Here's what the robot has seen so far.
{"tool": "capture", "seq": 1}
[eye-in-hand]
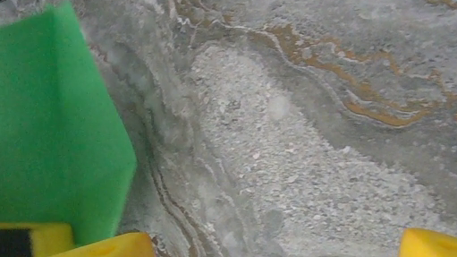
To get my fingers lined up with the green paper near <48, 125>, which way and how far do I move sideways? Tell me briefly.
4.8 inches left or so.
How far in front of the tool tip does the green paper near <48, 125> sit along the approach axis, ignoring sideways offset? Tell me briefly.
3.9 inches ahead.
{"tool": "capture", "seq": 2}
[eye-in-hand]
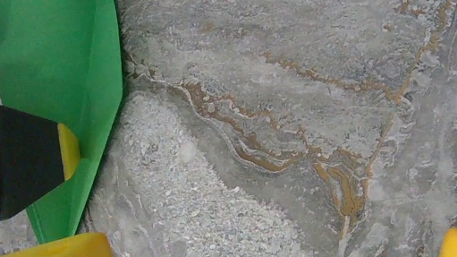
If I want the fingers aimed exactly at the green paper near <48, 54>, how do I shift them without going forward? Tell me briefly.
Move the gripper 5.9 inches left and 0.4 inches up.
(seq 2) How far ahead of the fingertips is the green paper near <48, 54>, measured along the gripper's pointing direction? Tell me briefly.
About 6.1 inches.
